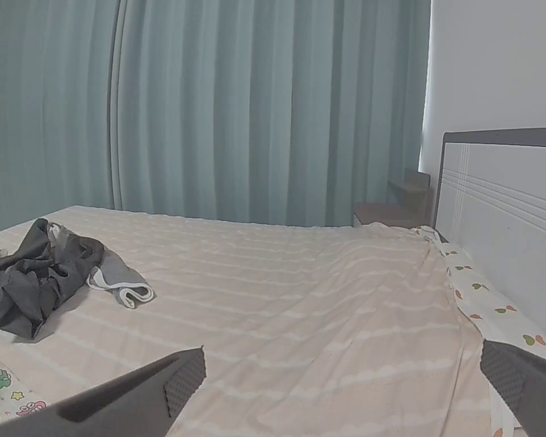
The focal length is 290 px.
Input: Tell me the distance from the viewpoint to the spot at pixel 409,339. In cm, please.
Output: 40.7 centimetres.
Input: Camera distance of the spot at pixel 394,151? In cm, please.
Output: 152.7 centimetres.
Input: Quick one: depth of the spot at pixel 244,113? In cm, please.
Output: 150.1 centimetres.
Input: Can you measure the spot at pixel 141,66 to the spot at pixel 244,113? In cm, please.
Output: 67.4 centimetres.
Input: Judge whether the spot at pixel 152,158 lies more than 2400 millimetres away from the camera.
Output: No.
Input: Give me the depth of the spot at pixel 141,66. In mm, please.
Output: 1506 millimetres.
